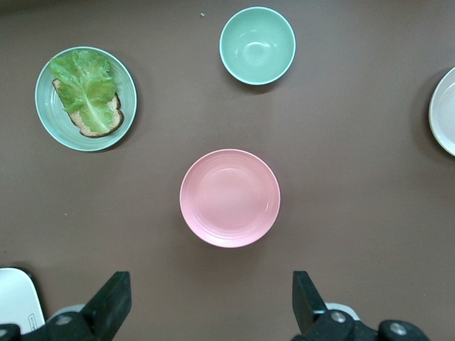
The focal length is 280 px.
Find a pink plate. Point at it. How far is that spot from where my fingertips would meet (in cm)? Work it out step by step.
Where the fingertips would meet: pixel (212, 277), depth ≈ 16.4 cm
Pink plate: pixel (229, 191), depth ≈ 56.6 cm
Ahead = object depth - fingertip depth = 56.6 - 16.4 = 40.2 cm
Right of the fingertips ≈ 1.1 cm
Down from the fingertips ≈ -2.6 cm
Distance = √(ahead² + right² + down²) = √(40.2² + 1.1² + (-2.6)²) = 40.3 cm
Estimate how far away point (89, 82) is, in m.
0.521
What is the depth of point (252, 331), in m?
0.594
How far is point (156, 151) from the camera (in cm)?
56.3
